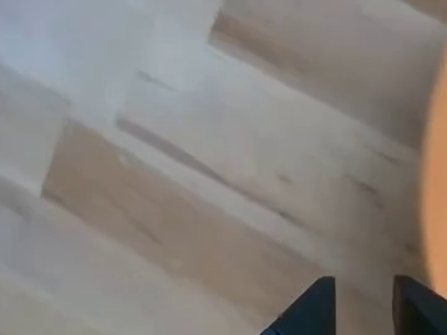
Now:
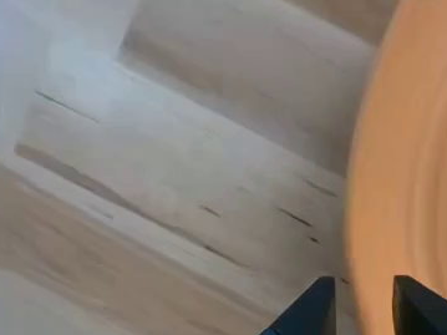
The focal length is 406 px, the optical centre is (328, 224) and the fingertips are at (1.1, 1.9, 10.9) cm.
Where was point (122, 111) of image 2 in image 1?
[213, 89]
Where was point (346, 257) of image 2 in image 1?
[420, 228]
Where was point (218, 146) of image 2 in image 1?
[297, 120]
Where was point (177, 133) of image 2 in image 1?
[260, 109]
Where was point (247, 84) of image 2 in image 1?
[326, 62]
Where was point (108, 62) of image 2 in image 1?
[201, 45]
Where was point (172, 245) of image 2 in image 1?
[249, 211]
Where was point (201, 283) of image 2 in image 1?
[274, 247]
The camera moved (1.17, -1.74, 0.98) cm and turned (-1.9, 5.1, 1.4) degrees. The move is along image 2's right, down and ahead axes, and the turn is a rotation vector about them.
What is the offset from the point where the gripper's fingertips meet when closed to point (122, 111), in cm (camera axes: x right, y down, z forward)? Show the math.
In image 1: (213, 89)
Lens distortion: small
Without the rotation = (213, 89) rotated by (1.9, -5.1, -1.4) degrees = (168, 73)
Shift in x = 168 - 122 = 46 px
Pixels from centre = 168 - 328 = -160 px
Depth = (focal length × move right - pixels from centre × move ahead) / shift = (406 × 1.17 - (-160) × 0.98) / 46 = (475.02 - (-156.8)) / 46 = 631.82 / 46 = 13.7 cm
Right of the camera = (x - centre x) × depth / focal length = (122 - 328) × 13.7 / 406 = -7.0 cm
Down from the camera = (y - centre y) × depth / focal length = (111 - 224) × 13.7 / 406 = -3.8 cm
Offset = (right, down, depth) - fingertips = (-7.0, -3.8, 13.7) - (1.1, 1.9, 10.9) = (-8.1, -5.7, 2.8) cm
Between the fingers? no
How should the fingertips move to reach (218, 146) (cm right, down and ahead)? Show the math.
In image 1: (297, 120)
Lens distortion: small
Without the rotation = (297, 120) rotated by (1.9, -5.1, -1.4) degrees = (257, 106)
Shift in y = 106 - 146 = -40 px
Pixels from centre = 106 - 224 = -118 px
Depth = (focal length × move down - pixels from centre × move ahead) / shift = (406 × (-1.74) - (-118) × 0.98) / (-40) = (-706.44 - (-115.64)) / (-40) = -590.8 / (-40) = 14.8 cm
Right of the camera = (x - centre x) × depth / focal length = (218 - 328) × 14.8 / 406 = -4.0 cm
Down from the camera = (y - centre y) × depth / focal length = (146 - 224) × 14.8 / 406 = -2.8 cm
Offset = (right, down, depth) - fingertips = (-4.0, -2.8, 14.8) - (1.1, 1.9, 10.9) = (-5.1, -4.7, 3.9) cm
Between the fingers? no
